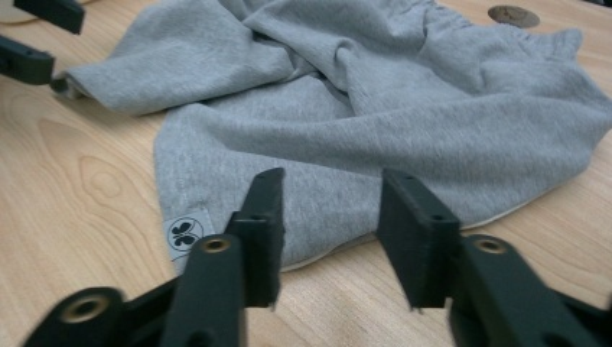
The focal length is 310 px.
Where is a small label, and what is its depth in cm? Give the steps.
Position in the image: (188, 227)
Opposite edges: (168, 241), (211, 227)
Size in the image = √((211 − 168)² + (241 − 227)²) = 45 px
True size ≈ 2.2 cm
Distance = focal length × true size ÷ size in the image = 310 × 2.2 ÷ 45 = 15.2 cm
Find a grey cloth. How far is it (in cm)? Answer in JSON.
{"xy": [334, 90], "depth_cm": 22.7}
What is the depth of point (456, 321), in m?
0.067
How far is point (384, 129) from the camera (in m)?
0.172
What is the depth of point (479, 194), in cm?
17.2
